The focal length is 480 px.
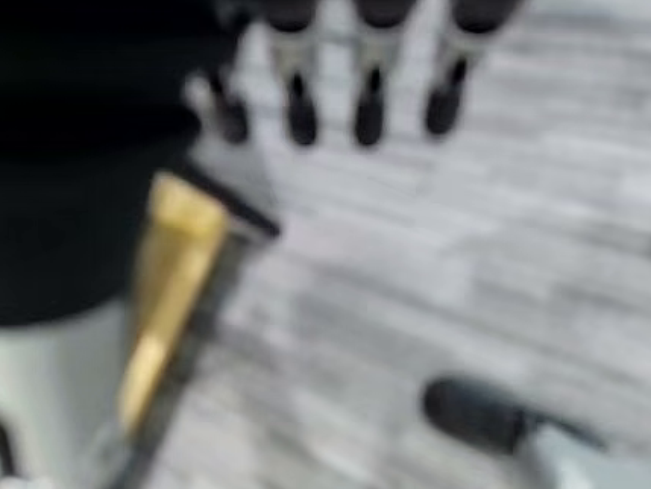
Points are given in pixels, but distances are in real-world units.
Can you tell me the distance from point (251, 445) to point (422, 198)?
0.423 m

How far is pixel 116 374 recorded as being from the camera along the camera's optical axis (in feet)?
0.472

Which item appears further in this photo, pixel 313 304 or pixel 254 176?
pixel 254 176

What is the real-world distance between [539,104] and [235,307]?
1.784ft

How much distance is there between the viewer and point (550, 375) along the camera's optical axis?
0.563 metres

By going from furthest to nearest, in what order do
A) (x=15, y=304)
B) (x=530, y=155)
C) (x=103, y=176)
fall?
(x=530, y=155)
(x=15, y=304)
(x=103, y=176)

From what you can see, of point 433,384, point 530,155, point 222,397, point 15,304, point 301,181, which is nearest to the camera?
point 15,304

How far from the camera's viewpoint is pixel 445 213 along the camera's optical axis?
669mm

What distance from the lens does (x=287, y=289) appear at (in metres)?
0.734

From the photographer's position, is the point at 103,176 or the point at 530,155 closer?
the point at 103,176

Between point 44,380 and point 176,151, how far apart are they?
7.7 cm

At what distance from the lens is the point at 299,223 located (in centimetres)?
76.1

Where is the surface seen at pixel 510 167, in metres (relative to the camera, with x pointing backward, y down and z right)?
(-0.652, -0.107, 0.258)

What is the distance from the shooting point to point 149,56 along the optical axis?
0.068 meters

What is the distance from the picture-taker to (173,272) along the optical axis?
662mm

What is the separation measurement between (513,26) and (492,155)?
219mm

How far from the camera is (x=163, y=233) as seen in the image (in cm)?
69.1

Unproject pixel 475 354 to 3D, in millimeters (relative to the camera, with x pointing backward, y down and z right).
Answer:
(-600, 138, 189)

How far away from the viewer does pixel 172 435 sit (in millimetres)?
732

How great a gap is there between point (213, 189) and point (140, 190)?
511 millimetres

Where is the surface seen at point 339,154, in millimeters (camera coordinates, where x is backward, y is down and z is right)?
(-770, -147, 23)

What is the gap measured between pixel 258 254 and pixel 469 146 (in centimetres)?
36.6

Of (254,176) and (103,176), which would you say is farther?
(254,176)
